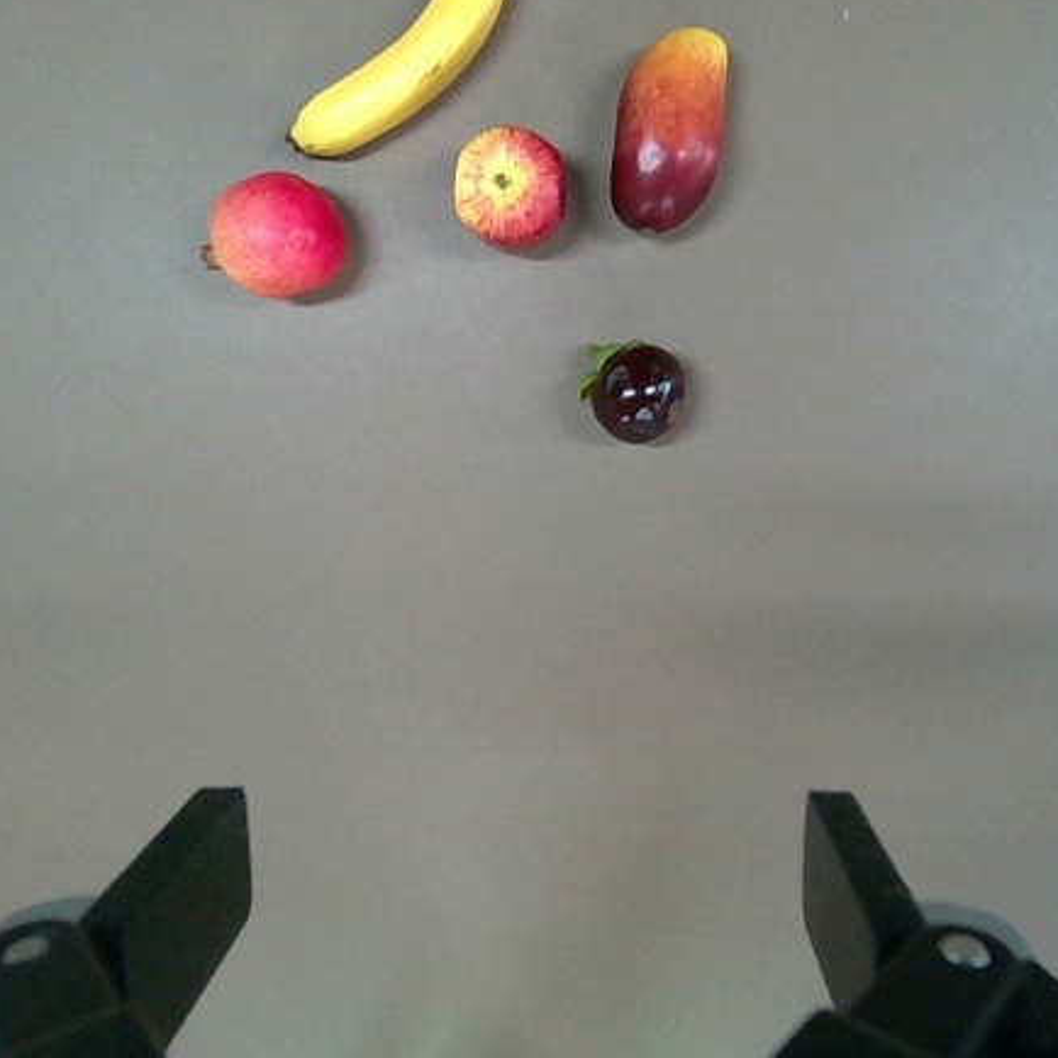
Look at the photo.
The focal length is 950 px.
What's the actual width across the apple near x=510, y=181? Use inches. 2.5in.
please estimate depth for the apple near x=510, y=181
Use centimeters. 54.3cm.
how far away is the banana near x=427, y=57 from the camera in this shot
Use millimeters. 561mm.
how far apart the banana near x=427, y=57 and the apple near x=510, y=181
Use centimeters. 9.7cm.
